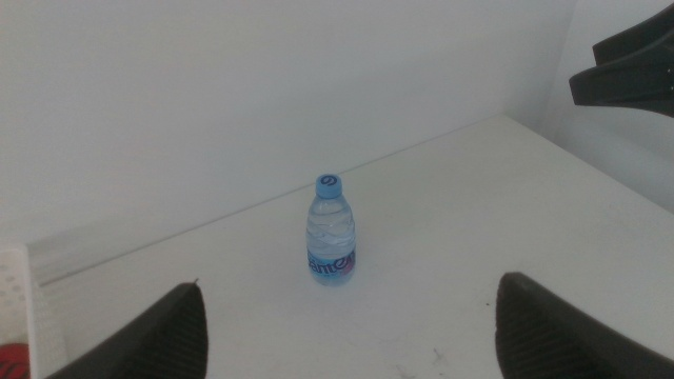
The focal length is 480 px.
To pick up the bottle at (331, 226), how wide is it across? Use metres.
It measures about 0.059 metres.

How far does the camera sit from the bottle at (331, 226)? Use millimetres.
It's roughly 568 millimetres from the lens.

